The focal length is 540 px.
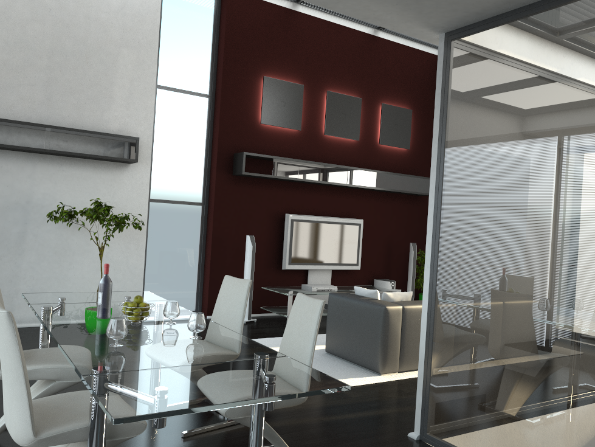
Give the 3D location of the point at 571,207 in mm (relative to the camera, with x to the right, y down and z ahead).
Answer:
(1416, -82, 2771)

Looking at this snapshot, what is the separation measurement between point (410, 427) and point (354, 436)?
46cm

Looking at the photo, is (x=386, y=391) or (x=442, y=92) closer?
(x=442, y=92)

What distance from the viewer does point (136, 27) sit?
6.72 m

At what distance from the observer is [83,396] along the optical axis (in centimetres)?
261

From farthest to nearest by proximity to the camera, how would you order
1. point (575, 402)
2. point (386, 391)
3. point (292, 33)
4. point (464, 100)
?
point (292, 33)
point (386, 391)
point (464, 100)
point (575, 402)

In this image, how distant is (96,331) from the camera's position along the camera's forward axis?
2879 millimetres

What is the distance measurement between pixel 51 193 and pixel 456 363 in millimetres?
4980

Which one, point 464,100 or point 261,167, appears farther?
point 261,167

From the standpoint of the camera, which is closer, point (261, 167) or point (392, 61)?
point (261, 167)

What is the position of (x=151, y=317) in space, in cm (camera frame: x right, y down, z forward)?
(-91, 58, 337)

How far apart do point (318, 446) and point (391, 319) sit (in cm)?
190

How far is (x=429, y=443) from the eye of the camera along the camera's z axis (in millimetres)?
3491

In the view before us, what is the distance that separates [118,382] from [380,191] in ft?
23.9

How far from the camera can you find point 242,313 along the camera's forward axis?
372 centimetres

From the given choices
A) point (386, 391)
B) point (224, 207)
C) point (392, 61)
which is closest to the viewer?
point (386, 391)

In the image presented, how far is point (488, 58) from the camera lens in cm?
326

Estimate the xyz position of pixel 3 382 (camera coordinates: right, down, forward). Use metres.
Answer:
(-1.25, 0.67, 2.31)

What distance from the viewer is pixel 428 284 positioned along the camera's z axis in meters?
3.57

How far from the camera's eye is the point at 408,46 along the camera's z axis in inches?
360

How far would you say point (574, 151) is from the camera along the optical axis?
2.78m

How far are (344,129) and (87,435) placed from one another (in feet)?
22.2

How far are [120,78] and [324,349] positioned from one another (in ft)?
13.4
